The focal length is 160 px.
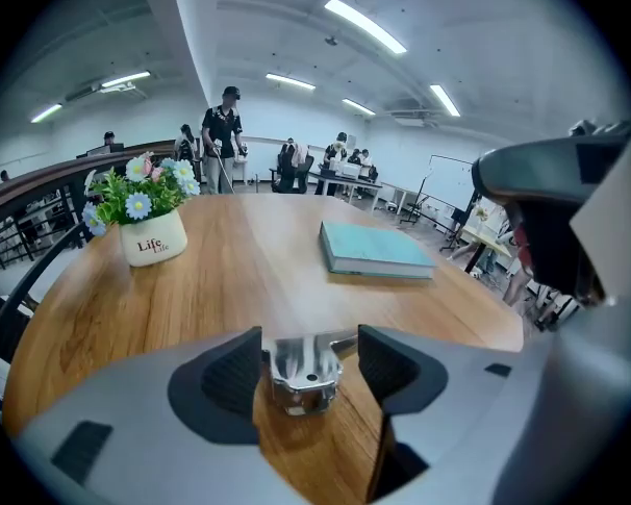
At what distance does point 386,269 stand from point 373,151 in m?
5.78

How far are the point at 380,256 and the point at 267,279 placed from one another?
0.20 metres

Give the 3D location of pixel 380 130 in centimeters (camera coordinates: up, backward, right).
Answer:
(400.6, -419.1, 217.6)

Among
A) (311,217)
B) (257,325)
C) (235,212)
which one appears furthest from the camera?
(311,217)

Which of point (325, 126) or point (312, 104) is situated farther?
point (325, 126)

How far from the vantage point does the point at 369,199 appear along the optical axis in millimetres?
4569

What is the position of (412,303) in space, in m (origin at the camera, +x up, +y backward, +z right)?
(-0.084, -0.230, 0.160)

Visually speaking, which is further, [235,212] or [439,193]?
[439,193]

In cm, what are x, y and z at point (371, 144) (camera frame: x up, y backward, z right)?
(368.4, -456.4, 192.3)

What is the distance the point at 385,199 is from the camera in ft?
14.88

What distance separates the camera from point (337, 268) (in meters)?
0.27

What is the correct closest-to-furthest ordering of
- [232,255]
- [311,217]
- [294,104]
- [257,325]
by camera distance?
[257,325] → [232,255] → [311,217] → [294,104]

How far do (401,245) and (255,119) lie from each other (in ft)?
15.86

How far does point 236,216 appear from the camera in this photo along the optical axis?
0.41 meters

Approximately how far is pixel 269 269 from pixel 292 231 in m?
0.16

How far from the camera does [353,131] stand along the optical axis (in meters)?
4.42

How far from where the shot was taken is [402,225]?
3092mm

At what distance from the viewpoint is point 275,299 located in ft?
0.65

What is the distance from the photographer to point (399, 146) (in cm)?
386.8

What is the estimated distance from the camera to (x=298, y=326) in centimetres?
17.0

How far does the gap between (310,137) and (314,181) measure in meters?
1.35

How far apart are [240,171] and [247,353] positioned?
4834mm

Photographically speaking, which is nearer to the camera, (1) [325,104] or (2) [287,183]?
(2) [287,183]
